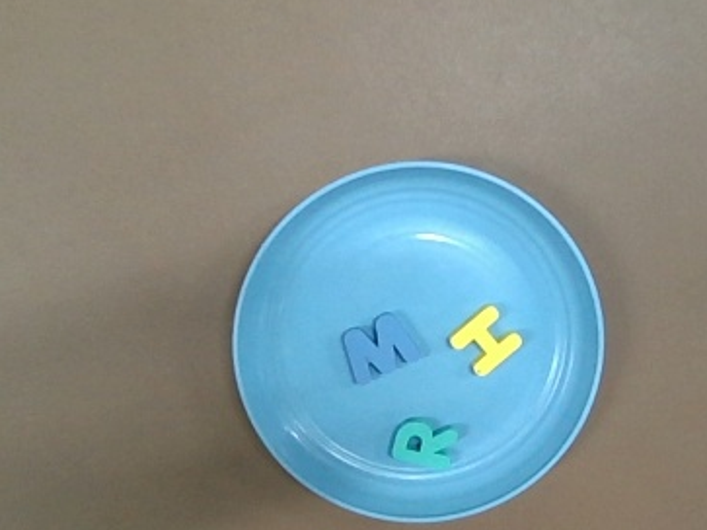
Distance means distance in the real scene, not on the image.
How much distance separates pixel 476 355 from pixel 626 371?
0.089m

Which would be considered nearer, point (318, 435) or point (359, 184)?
point (359, 184)

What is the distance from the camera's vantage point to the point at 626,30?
0.393 metres

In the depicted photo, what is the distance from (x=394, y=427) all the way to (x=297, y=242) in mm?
117

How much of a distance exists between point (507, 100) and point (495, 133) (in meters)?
0.018

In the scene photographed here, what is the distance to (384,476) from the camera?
422 mm

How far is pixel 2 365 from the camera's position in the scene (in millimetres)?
437

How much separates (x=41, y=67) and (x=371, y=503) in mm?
289

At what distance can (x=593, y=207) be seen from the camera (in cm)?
40.6

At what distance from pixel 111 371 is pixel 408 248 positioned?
17.9cm

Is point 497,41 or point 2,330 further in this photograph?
point 2,330

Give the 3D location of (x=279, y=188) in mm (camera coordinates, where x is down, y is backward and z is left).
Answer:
(-41, -415, 39)

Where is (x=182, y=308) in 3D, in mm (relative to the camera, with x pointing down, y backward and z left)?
(25, -427, 93)

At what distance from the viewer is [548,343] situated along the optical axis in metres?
0.409

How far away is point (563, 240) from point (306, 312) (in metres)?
0.143

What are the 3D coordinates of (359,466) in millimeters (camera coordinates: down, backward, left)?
(114, -423, -4)

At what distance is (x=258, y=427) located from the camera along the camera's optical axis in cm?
40.8

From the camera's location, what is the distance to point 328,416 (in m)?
0.422

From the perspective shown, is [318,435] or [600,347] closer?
[600,347]

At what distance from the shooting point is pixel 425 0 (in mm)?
398

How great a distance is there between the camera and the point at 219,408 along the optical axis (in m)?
0.434
